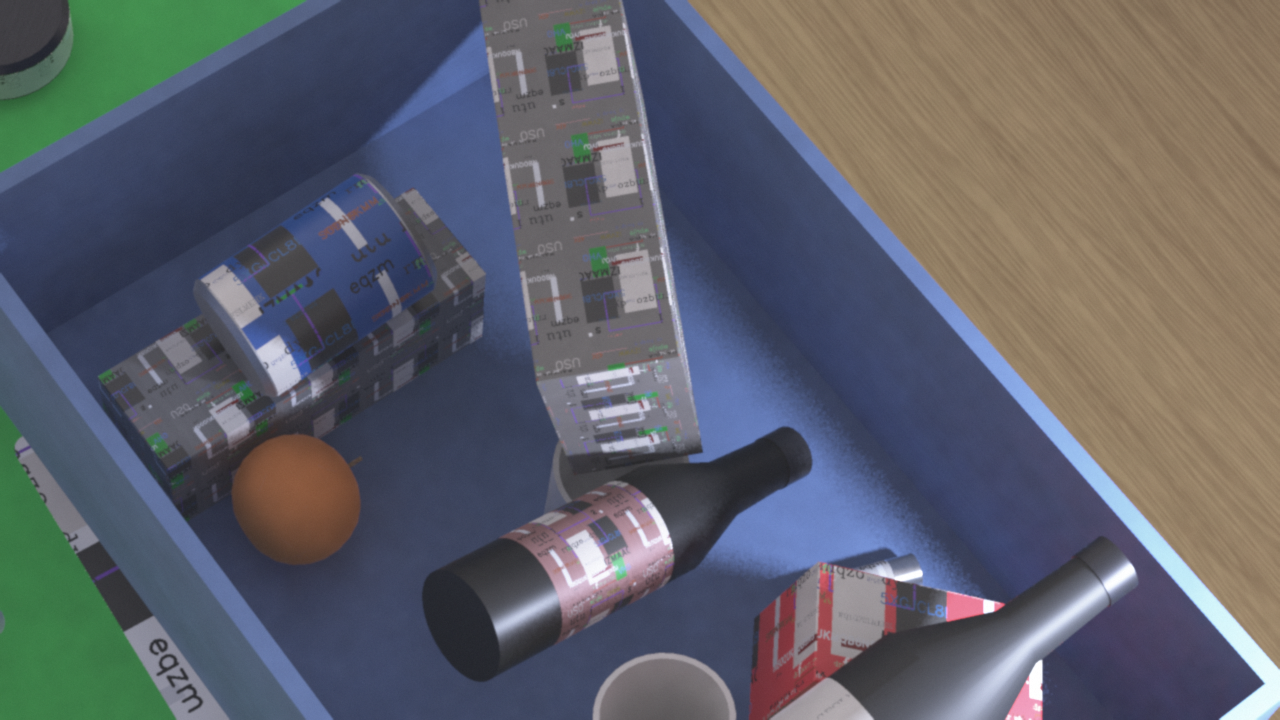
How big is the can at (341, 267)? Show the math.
Actual size ≈ 11.8 cm
Opposite edges: (223, 346), (410, 222)
Size in pixels = √((410 - 223)² + (346 - 222)²) = 224 px
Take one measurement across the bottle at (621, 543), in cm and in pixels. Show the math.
Actual size ≈ 5.9 cm
Opposite edges: (594, 490), (647, 594)
Size in pixels = √((647 - 594)² + (594 - 490)²) = 117 px
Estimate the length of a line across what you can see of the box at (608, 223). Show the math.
Actual size ≈ 7.2 cm
Opposite edges: (515, 239), (662, 214)
Size in pixels = √((662 - 515)² + (239 - 214)²) = 149 px
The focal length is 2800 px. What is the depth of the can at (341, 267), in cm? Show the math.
Depth = focal length · actual size / size in pixels = 2800 · 11.8 / 224 = 147.5 cm
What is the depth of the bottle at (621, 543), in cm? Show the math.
Depth = focal length · actual size / size in pixels = 2800 · 5.9 / 117 = 141.2 cm
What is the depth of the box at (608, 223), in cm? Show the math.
Depth = focal length · actual size / size in pixels = 2800 · 7.2 / 149 = 135.3 cm
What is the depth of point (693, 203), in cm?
163.0
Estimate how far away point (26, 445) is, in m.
1.547
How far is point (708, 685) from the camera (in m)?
1.378
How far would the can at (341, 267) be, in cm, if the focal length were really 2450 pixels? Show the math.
Depth = focal length · actual size / size in pixels = 2450 · 11.8 / 224 = 129.1 cm
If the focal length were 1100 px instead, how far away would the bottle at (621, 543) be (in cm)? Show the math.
Depth = focal length · actual size / size in pixels = 1100 · 5.9 / 117 = 55.5 cm
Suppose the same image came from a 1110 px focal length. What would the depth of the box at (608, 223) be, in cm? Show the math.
Depth = focal length · actual size / size in pixels = 1110 · 7.2 / 149 = 53.6 cm
